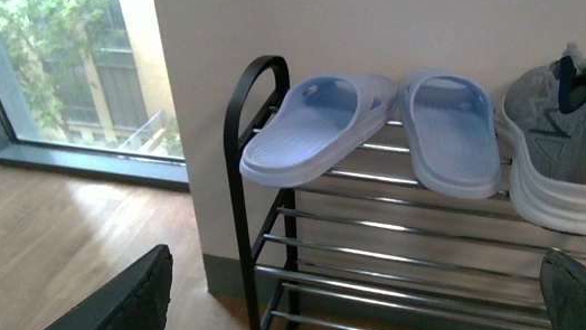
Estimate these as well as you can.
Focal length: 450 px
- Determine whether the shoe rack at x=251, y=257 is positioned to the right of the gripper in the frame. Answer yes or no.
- No.
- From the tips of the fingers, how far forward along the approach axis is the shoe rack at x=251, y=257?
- Approximately 31.0 cm.
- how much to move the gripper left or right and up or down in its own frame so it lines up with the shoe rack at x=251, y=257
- 8.8 cm to the left, then 28.2 cm down.
